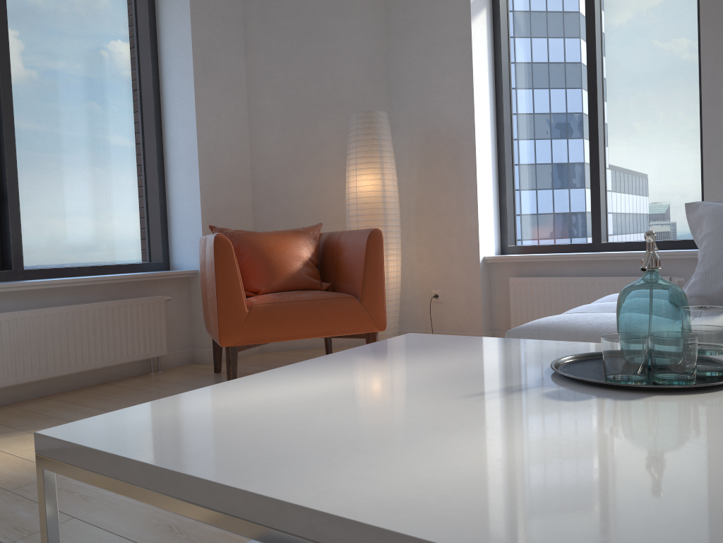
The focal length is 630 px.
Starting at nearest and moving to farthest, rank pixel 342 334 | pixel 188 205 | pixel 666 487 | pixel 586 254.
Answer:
pixel 666 487
pixel 342 334
pixel 586 254
pixel 188 205

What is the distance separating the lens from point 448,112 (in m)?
4.16

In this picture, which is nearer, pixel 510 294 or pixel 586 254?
pixel 586 254

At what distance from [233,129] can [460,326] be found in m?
2.00

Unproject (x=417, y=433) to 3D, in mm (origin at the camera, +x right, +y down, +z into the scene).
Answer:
(77, 221, 859)

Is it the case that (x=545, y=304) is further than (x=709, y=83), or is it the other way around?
(x=545, y=304)

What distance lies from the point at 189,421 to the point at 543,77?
3.92m

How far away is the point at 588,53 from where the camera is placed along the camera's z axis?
3941 mm

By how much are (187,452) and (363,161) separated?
10.6ft

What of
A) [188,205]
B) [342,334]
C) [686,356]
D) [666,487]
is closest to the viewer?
[666,487]

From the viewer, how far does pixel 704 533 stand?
54 centimetres

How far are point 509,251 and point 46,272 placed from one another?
2.91m

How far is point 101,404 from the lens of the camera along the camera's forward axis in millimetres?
3022

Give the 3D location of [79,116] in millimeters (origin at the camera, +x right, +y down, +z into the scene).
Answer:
(-1704, -936, 3783)

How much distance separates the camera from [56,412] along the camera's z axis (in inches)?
114

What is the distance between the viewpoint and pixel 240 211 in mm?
4208

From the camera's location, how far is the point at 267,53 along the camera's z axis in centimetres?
428

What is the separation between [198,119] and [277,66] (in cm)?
73

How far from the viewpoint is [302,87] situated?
433 centimetres

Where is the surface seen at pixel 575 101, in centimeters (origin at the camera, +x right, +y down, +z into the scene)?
(141, -112, 413)

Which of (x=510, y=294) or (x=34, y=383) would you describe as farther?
(x=510, y=294)

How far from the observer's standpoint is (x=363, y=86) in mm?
4395

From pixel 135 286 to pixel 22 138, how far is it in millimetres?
1026
